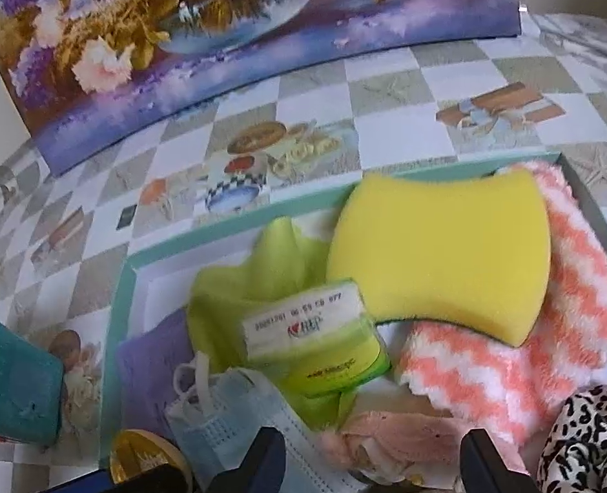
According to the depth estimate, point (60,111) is 0.420 m from the camera.
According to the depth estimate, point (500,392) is 0.136 m from the camera.
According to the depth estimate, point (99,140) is 0.447 m from the camera.
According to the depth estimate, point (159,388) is 0.191 m from the camera.
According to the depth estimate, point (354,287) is 0.142 m from the camera.
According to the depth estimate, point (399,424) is 0.133 m from the camera.
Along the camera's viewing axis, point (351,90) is 0.338 m out.
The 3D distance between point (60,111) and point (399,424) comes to 0.517 m.
